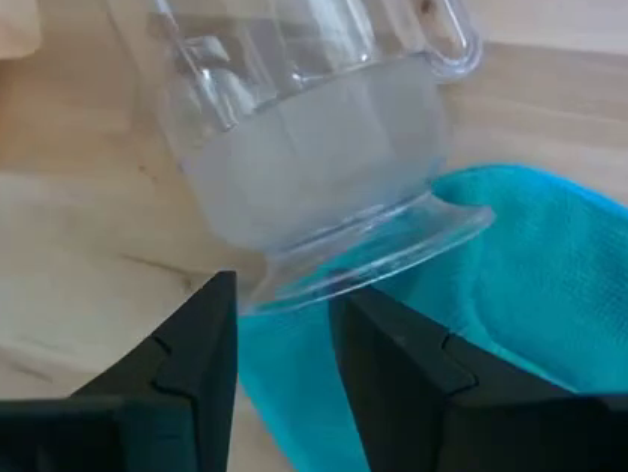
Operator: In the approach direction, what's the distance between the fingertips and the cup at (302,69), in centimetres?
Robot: The cup at (302,69) is 5.9 centimetres ahead.
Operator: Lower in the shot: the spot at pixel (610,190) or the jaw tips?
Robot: In the shot, the jaw tips appear lower than the spot at pixel (610,190).
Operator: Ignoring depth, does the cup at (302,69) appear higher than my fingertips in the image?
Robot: Yes.
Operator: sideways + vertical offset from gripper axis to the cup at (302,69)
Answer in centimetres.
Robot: You'd move 0.6 centimetres to the right and 4.3 centimetres up.
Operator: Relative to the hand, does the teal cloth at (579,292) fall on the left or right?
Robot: The teal cloth at (579,292)? right.
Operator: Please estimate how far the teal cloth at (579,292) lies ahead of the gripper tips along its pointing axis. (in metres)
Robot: 0.030 metres or so.
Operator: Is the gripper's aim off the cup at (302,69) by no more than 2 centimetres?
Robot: no
